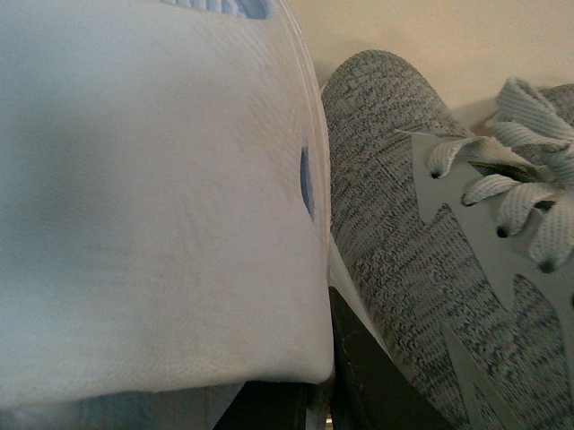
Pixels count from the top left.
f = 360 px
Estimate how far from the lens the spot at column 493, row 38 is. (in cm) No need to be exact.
Seen from the camera, the spot at column 493, row 38 lies at a depth of 20cm.
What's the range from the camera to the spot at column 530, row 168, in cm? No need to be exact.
The z-distance from the camera to the spot at column 530, row 168 is 11cm.
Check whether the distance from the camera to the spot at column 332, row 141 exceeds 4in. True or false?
true
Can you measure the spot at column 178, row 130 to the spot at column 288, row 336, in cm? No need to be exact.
The segment joining the spot at column 178, row 130 and the spot at column 288, row 336 has a length of 4cm.
